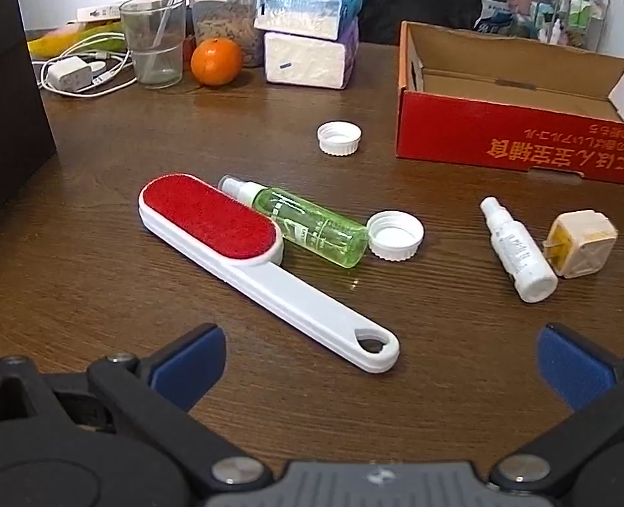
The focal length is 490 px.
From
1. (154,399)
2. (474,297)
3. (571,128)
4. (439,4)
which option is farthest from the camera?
(439,4)

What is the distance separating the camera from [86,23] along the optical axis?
64.6cm

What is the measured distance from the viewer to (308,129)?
0.496 m

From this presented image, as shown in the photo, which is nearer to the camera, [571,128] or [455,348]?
[455,348]

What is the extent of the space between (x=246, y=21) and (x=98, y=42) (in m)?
0.248

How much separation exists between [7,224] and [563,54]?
0.675 m

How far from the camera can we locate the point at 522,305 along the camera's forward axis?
320 mm

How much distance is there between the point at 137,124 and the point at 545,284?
439mm

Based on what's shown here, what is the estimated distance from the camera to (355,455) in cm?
24.7

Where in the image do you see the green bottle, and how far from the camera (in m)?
(314, 222), 0.343 m

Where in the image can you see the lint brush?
(248,248)

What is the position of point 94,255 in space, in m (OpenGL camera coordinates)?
(-0.171, -0.005, -0.358)

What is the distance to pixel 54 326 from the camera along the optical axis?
30.7 cm

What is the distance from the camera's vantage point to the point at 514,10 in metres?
2.401

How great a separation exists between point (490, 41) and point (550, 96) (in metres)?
0.113

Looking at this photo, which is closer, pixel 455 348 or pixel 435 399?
pixel 435 399

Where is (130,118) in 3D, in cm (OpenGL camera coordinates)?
(-21.2, 14.8, -52.1)

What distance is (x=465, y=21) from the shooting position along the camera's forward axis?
155.5cm

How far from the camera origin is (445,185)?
1.391 ft
